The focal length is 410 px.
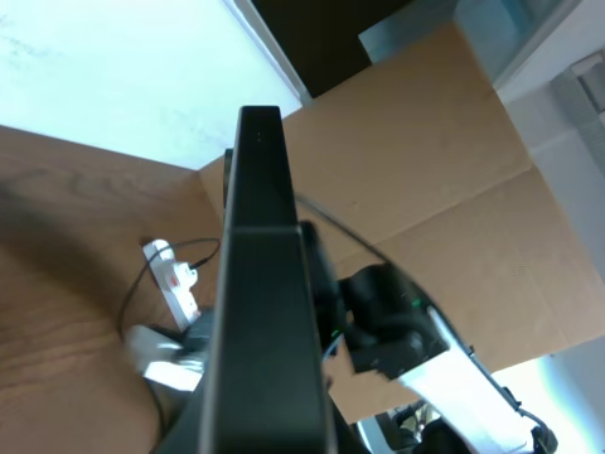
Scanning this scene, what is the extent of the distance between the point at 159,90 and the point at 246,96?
9.20 inches

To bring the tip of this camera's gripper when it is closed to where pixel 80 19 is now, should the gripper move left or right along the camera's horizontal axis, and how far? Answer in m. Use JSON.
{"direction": "left", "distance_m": 0.249}

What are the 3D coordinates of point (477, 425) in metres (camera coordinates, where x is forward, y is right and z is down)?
(0.382, 0.158, 0.181)

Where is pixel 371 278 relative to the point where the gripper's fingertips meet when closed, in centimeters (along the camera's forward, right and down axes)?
(25.7, 6.5, 0.9)

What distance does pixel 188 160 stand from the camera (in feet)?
3.575

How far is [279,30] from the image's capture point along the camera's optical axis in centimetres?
80.2

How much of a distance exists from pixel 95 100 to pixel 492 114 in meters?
0.844

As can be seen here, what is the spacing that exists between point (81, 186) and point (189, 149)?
38.2cm

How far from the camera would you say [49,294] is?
50.1 cm

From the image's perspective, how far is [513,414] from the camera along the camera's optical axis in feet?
1.303

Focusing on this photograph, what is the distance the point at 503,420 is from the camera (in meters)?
0.388

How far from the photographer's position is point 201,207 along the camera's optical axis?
1105 mm

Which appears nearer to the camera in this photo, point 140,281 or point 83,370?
point 83,370

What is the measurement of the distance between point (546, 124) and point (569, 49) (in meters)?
0.997

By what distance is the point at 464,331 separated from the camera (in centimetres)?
100.1

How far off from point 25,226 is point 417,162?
82.9 centimetres

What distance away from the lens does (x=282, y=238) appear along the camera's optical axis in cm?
7.9

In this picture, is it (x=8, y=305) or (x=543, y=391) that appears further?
(x=543, y=391)

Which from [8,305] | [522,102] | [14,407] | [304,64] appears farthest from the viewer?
[522,102]

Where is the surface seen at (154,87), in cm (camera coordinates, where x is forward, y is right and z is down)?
(66.2, -24.6, -23.1)

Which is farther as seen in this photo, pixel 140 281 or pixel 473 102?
pixel 473 102

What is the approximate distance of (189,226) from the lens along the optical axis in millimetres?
989

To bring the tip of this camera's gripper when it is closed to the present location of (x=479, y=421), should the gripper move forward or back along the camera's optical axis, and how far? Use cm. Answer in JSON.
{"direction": "forward", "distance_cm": 28.5}

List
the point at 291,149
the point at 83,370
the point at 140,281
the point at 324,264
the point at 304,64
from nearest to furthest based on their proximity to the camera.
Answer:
the point at 324,264, the point at 83,370, the point at 140,281, the point at 304,64, the point at 291,149

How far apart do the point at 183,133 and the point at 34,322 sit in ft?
1.791

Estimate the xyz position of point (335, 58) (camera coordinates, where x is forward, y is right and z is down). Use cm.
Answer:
(102.1, 8.1, -41.7)

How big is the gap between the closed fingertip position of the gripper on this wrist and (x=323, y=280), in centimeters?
21.7
